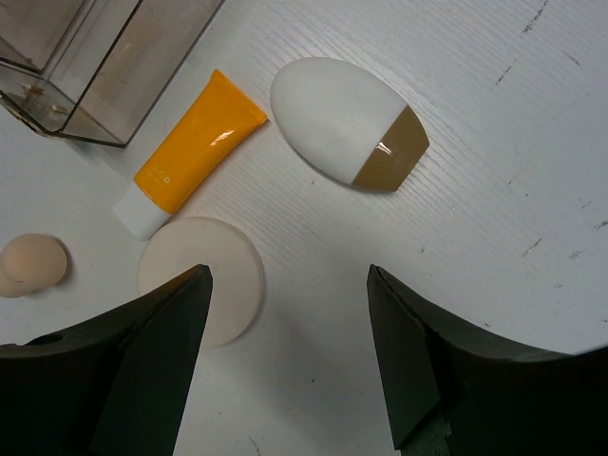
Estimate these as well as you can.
### Tap the orange white-capped tube at x=222, y=116 on its right side, camera view. Does the orange white-capped tube at x=222, y=116 end up farther or closer, relative to the beige egg-shaped sponge at x=34, y=258?
closer

### Camera's view: is leftward or rightward the way to push the white cap at x=138, y=213 so it ends up touching the beige egg-shaped sponge at x=34, y=258?
leftward

### With pixel columns counted from the left edge, is the centre column minus the white cap at x=138, y=213's column positive or negative?
positive

### When laying out callouts, which side of the orange white-capped tube at x=222, y=116, left or right, is nearer the gripper?
right

